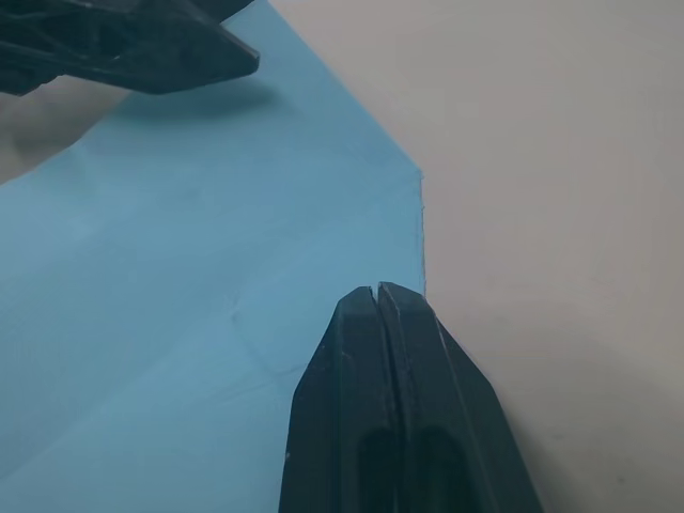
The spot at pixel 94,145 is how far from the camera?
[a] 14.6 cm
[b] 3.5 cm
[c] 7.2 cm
a
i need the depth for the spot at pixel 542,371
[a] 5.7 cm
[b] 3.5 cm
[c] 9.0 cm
c
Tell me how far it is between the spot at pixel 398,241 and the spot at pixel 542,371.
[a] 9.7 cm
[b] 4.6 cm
b
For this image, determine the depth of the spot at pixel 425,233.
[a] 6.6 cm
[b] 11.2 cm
b
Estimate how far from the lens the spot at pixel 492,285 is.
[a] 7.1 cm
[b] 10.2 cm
b
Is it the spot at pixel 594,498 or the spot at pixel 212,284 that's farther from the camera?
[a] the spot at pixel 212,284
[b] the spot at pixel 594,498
a
